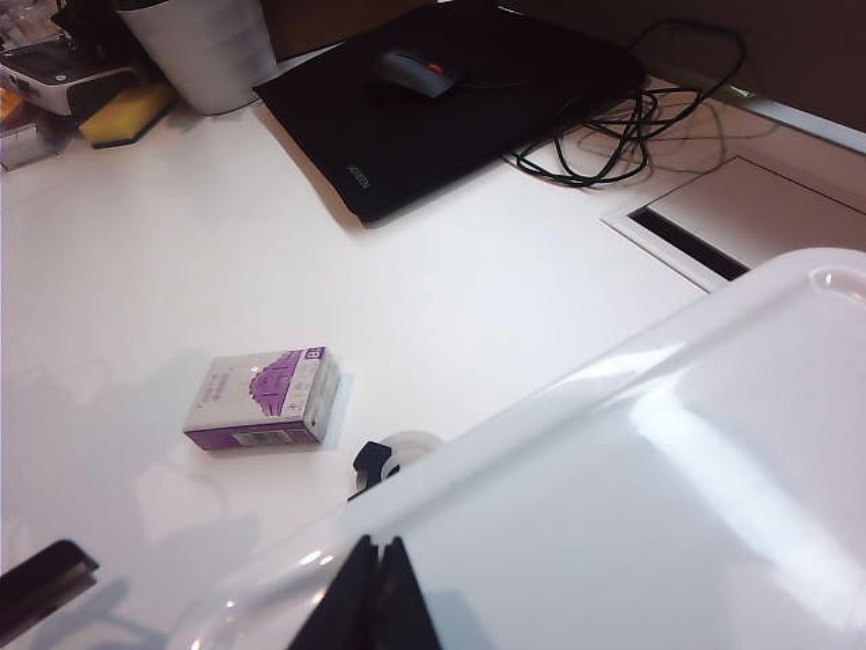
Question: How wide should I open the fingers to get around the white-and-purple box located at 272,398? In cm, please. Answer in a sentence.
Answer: The white-and-purple box located at 272,398 is approximately 5.6 cm in width.

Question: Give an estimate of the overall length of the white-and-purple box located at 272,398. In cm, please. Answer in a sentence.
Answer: In the real world, the longest dimension of the white-and-purple box located at 272,398 is about 8.0 cm.

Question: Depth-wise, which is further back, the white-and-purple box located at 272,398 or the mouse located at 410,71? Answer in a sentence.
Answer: Given the white-and-purple box located at 272,398 and the mouse located at 410,71, the farther one from the lens is the mouse.

